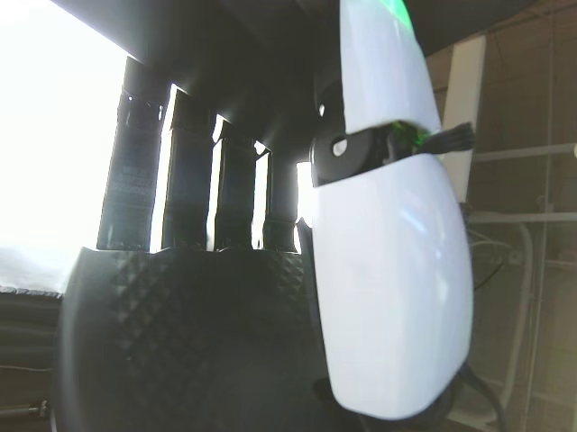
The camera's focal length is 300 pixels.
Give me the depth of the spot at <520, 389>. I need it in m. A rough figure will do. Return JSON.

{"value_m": 1.82}

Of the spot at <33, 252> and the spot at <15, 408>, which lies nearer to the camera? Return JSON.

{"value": "spot at <33, 252>"}

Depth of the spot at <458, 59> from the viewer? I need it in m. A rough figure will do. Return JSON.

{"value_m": 2.11}

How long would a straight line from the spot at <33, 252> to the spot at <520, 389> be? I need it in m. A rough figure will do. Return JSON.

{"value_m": 2.44}

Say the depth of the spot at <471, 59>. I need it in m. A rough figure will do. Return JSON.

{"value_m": 2.08}

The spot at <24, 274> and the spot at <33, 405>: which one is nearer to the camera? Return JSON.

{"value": "spot at <24, 274>"}

